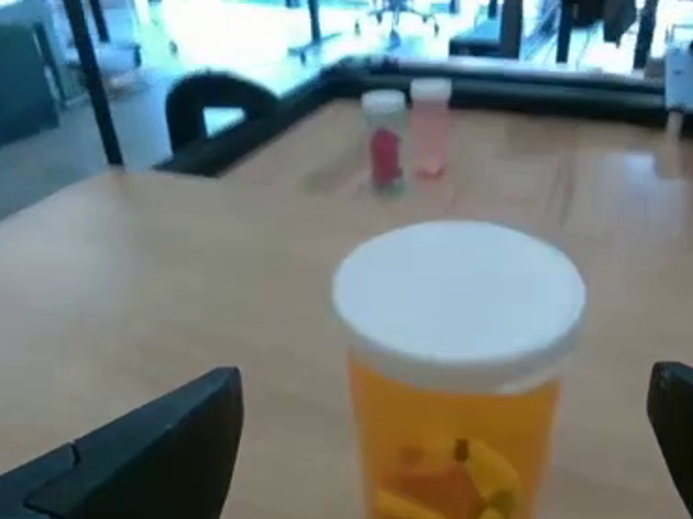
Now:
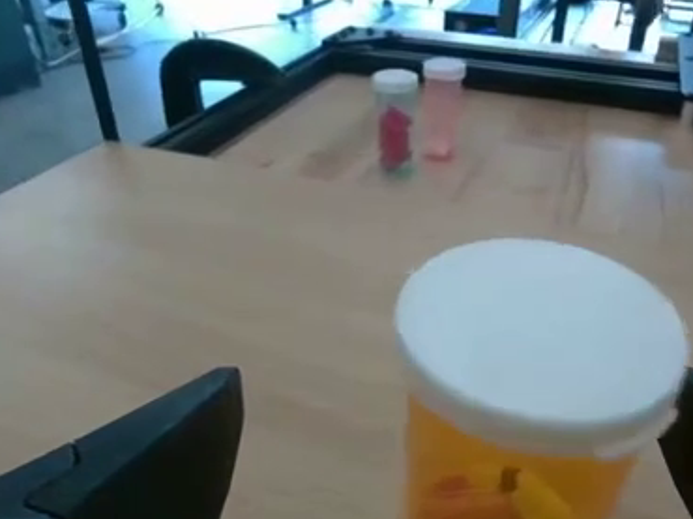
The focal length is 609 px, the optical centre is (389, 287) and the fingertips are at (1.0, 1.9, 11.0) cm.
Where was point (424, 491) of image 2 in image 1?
[381, 458]
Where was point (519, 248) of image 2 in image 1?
[454, 228]
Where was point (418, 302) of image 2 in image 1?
[357, 274]
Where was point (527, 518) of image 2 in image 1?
[477, 482]
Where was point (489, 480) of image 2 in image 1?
[445, 452]
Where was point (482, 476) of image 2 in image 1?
[438, 448]
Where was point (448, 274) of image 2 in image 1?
[387, 251]
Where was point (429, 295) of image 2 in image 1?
[368, 268]
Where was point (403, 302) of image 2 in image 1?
[341, 274]
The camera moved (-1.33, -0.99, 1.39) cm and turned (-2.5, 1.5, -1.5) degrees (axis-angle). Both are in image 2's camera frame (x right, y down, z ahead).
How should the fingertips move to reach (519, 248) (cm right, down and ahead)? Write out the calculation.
Match in image 1: (454, 228)
Lens distortion: small
Corrected for the turn = (454, 228) rotated by (2.5, -1.5, 1.5) degrees = (440, 203)
Parallax in x = 440 − 519 = -79 px
Pixels from centre = 440 − 389 = 51 px
Depth = (focal length × move right − pixels from centre × move ahead) / parallax = (609 × (-1.33) − 51 × 1.39) / (-79) = (-809.97 − 70.89) / (-79) = -880.86 / (-79) = 11.2 cm
Right of the camera = (x − centre x) × depth / focal length = (519 − 389) × 11.2 / 609 = 2.4 cm
Down from the camera = (y − centre y) × depth / focal length = (248 − 287) × 11.2 / 609 = -0.7 cm
From the fingertips = (right, down, depth) − fingertips = (2.4, -0.7, 11.2) − (1.0, 1.9, 11.0) = (1.4, -2.6, 0.2) cm
Would closing now pinch that exact spot? no
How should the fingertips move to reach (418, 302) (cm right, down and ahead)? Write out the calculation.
Match in image 1: (357, 274)
Lens distortion: small
Corrected for the turn = (357, 274) rotated by (2.5, -1.5, 1.5) degrees = (342, 246)
Parallax in x = 342 − 418 = -76 px
Pixels from centre = 342 − 389 = -47 px
Depth = (focal length × move right − pixels from centre × move ahead) / parallax = (609 × (-1.33) − (-47) × 1.39) / (-76) = (-809.97 − (-65.33)) / (-76) = -744.64 / (-76) = 9.8 cm
Right of the camera = (x − centre x) × depth / focal length = (418 − 389) × 9.8 / 609 = 0.5 cm
Down from the camera = (y − centre y) × depth / focal length = (302 − 287) × 9.8 / 609 = 0.2 cm
From the fingertips = (right, down, depth) − fingertips = (0.5, 0.2, 9.8) − (1.0, 1.9, 11.0) = (-0.5, -1.7, -1.2) cm
Would closing now pinch that exact spot? no
